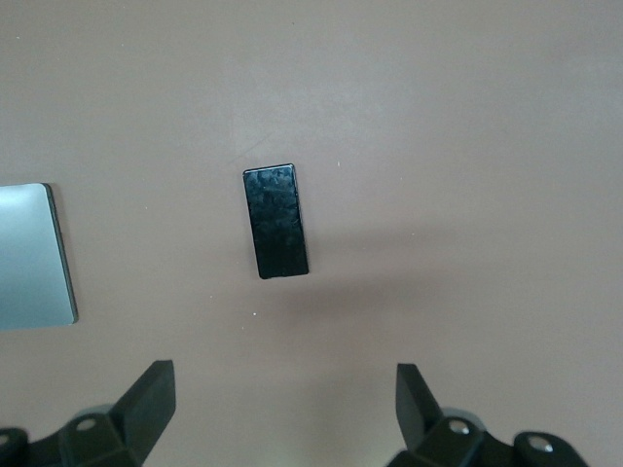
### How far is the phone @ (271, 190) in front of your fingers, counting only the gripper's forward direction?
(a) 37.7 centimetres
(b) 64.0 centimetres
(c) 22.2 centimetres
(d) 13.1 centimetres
a

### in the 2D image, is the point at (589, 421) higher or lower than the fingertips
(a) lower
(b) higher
a

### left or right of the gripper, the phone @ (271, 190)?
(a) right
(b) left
b

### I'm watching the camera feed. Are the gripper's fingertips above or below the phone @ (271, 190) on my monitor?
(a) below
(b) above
a

